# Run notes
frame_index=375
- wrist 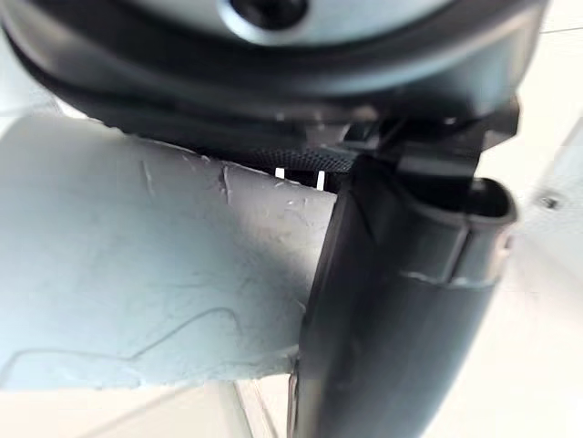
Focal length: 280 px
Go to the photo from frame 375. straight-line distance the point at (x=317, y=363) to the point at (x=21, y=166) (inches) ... 3
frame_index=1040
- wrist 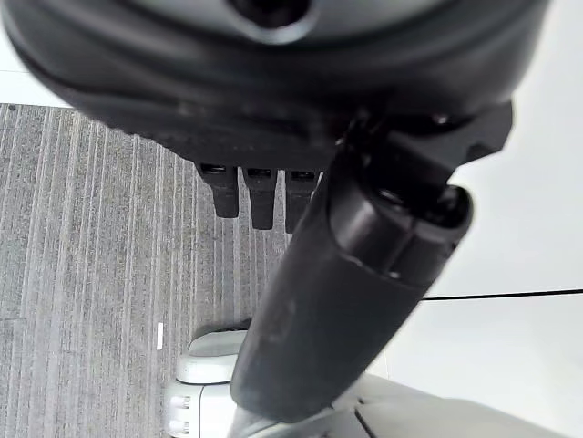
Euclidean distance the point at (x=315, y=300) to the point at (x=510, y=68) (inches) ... 2
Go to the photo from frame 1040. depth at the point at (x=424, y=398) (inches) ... 4
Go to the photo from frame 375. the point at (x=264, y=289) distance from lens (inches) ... 3
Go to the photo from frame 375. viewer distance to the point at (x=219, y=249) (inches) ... 3
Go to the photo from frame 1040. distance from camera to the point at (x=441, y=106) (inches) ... 2
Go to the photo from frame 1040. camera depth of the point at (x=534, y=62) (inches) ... 10
